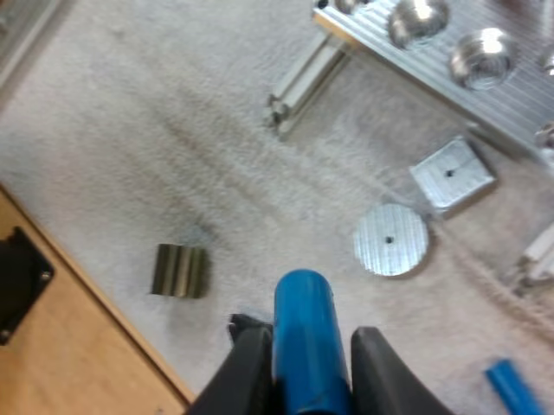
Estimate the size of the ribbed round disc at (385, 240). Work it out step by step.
Real span ≈ 4.9 cm
Edges: (355, 240), (428, 240)
Span in pixels = 428 - 355 = 73 px
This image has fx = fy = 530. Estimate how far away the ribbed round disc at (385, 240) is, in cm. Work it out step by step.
Distance = focal length · real span / span in pixels = 530 · 4.9 / 73 = 35.6 cm
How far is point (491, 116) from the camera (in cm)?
31.5
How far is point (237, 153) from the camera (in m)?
0.452
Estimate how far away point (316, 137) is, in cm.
42.5
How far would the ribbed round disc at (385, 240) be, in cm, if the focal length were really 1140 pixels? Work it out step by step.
Distance = focal length · real span / span in pixels = 1140 · 4.9 / 73 = 76.5 cm
